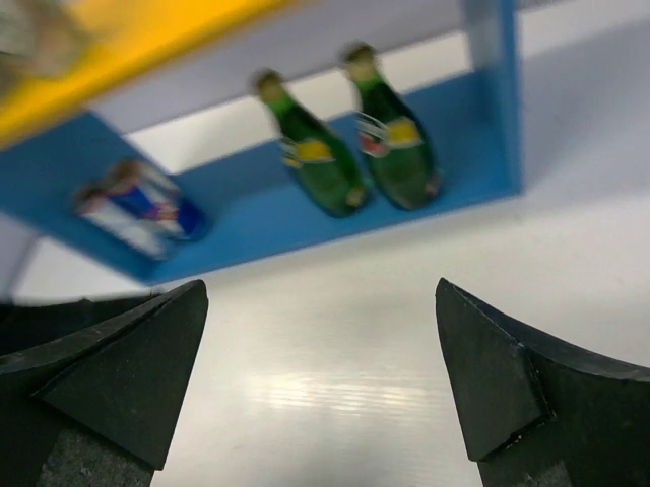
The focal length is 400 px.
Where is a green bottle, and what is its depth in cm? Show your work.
Location: (319, 161)
Endpoints: (284, 161), (326, 126)
Span in the image = √((326 − 284)² + (161 − 126)²) = 55 px
Actual span ≈ 5.5 cm
Depth = focal length × actual span ÷ span in the image = 400 × 5.5 ÷ 55 = 40.0 cm
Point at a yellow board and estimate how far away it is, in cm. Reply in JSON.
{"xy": [138, 35], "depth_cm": 29.3}
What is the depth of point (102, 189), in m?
0.471
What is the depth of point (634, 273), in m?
0.336
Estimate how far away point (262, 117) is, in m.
0.653
